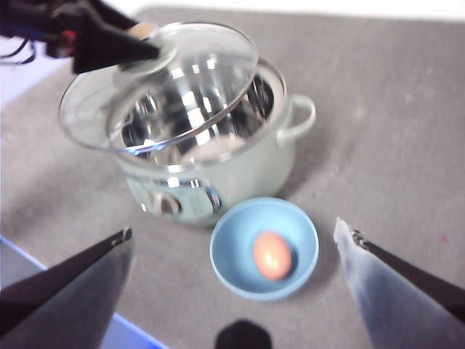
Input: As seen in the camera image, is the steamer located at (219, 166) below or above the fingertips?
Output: above
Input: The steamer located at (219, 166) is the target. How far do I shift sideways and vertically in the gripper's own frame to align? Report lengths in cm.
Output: left: 2.0 centimeters; down: 4.9 centimeters
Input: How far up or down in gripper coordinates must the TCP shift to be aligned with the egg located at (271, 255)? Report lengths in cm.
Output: down: 14.7 centimeters
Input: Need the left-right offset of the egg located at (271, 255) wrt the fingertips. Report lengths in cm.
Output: right: 3.8 centimeters
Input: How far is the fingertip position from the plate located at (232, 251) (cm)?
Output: roughly 27.2 centimeters
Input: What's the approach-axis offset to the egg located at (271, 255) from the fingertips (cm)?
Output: roughly 19.4 centimeters
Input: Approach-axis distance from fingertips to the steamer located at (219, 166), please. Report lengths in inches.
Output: roughly 8.5 inches
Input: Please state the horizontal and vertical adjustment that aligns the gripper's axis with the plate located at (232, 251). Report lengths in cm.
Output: left: 0.6 centimeters; down: 15.9 centimeters
